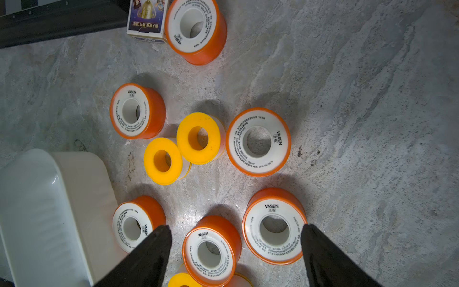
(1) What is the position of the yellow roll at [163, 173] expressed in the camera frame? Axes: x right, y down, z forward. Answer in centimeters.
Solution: (-8.8, 3.8, 20.5)
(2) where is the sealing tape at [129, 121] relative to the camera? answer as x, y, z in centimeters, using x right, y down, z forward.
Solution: (-14.0, -2.6, 22.0)
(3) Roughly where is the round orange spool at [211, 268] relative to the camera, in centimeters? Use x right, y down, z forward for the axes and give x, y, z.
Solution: (-2.6, 14.2, 19.4)
